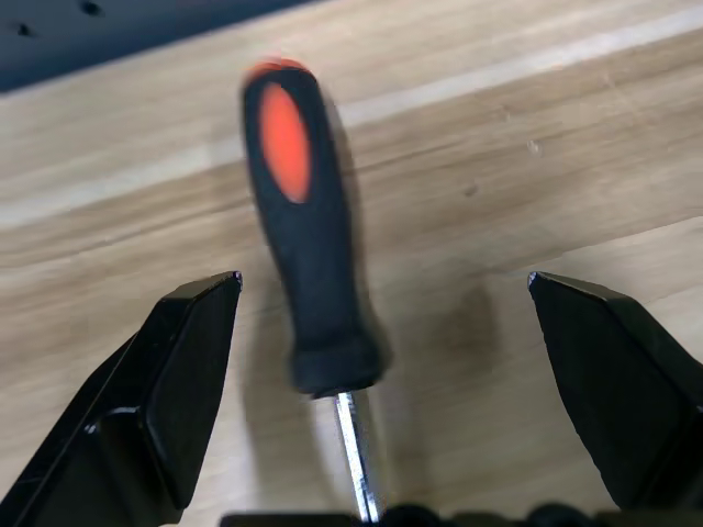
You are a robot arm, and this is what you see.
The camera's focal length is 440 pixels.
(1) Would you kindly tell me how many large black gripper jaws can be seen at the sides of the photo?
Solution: Two
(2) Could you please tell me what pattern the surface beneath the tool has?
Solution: Light wood grain
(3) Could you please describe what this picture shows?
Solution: A screwdriver with a black and orange handle lies on a light wooden surface between the two black jaws of a gripper.
(4) From the camera, how far is the screwdriver seen at (309, 240)?
Solution: 11.7 centimetres
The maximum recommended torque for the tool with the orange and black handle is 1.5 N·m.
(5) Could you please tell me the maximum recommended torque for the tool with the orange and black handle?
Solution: Its maximum recommended torque is 1.5 N·m.
(6) Pixel (258, 48) or pixel (371, 435), which one's closer?
Solution: pixel (371, 435)
(7) Of pixel (337, 74) and pixel (335, 214), which has the smaller depth?
Solution: pixel (335, 214)
